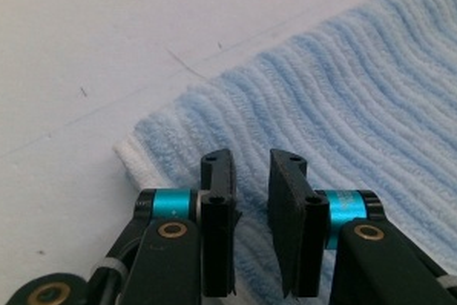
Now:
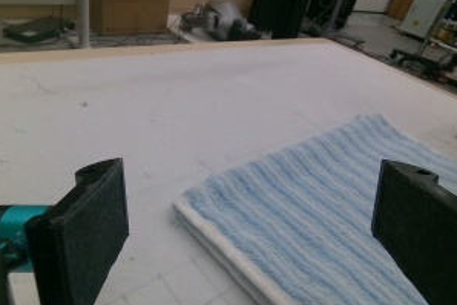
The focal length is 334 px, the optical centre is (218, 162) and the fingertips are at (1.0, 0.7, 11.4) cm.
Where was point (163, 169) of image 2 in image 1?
[111, 79]
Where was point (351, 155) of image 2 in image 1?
[443, 27]
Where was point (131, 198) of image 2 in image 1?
[53, 136]
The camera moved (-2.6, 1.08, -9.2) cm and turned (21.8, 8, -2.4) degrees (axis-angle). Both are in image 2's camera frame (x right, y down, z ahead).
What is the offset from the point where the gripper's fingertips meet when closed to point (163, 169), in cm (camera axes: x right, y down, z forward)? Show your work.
Same point in image 1: (111, 79)
Lens distortion: small
With the camera's turn undone = (111, 79) rotated by (-21.8, -8, 2.4) degrees = (61, 202)
Disparity in x = 61 - 163 = -102 px
Pixels from centre = 61 - 218 = -157 px
Depth = (focal length · move right - pixels from centre · move ahead) / disparity = (334 · (-2.6) - (-157) · (-9.2)) / (-102) = (-868.4 - 1444.4) / (-102) = -2312.8 / (-102) = 22.7 cm
Right of the camera = (x - centre x) · depth / focal length = (163 - 218) · 22.7 / 334 = -3.7 cm
Down from the camera = (y - centre y) · depth / focal length = (169 - 162) · 22.7 / 334 = 0.5 cm
Offset = (right, down, depth) - fingertips = (-3.7, 0.5, 22.7) - (1.0, 0.7, 11.4) = (-4.7, -0.2, 11.3) cm
Between the fingers? no
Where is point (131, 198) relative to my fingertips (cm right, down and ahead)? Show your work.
Same point in image 1: (53, 136)
Lens distortion: small
With the camera's turn undone = (53, 136) rotated by (-21.8, -8, 2.4) degrees = (-20, 261)
Disparity in x = -20 - 131 = -151 px
Pixels from centre = -20 - 218 = -238 px
Depth = (focal length · move right - pixels from centre · move ahead) / disparity = (334 · (-2.6) - (-238) · (-9.2)) / (-151) = (-868.4 - 2189.6) / (-151) = -3058 / (-151) = 20.3 cm
Right of the camera = (x - centre x) · depth / focal length = (131 - 218) · 20.3 / 334 = -5.3 cm
Down from the camera = (y - centre y) · depth / focal length = (198 - 162) · 20.3 / 334 = 2.2 cm
Offset = (right, down, depth) - fingertips = (-5.3, 2.2, 20.3) - (1.0, 0.7, 11.4) = (-6.3, 1.5, 8.9) cm
Between the fingers? no
